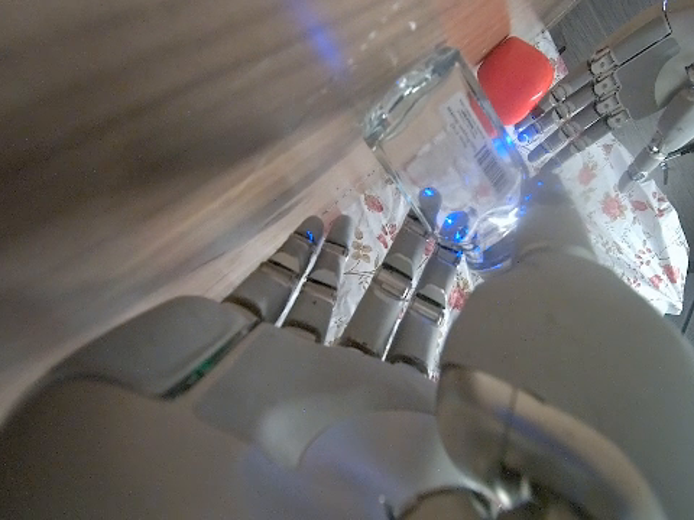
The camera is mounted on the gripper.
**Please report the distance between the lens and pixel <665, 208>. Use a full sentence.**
The camera sees pixel <665, 208> at a depth of 0.866 m.

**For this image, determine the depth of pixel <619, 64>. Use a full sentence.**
Pixel <619, 64> appears at a camera distance of 0.313 m.

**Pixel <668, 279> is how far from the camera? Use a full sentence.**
From where the picture was taken, pixel <668, 279> is about 0.899 m away.

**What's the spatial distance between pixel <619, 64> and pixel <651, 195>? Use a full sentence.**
The vector from pixel <619, 64> to pixel <651, 195> has a length of 0.840 m.

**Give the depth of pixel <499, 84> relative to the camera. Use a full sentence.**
The estimated depth of pixel <499, 84> from the camera is 0.264 m.

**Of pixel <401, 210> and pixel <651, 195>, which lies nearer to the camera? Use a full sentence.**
Between pixel <401, 210> and pixel <651, 195>, the one more in the foreground is pixel <401, 210>.

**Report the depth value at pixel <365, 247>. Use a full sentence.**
The distance from the camera to pixel <365, 247> is 0.667 m.

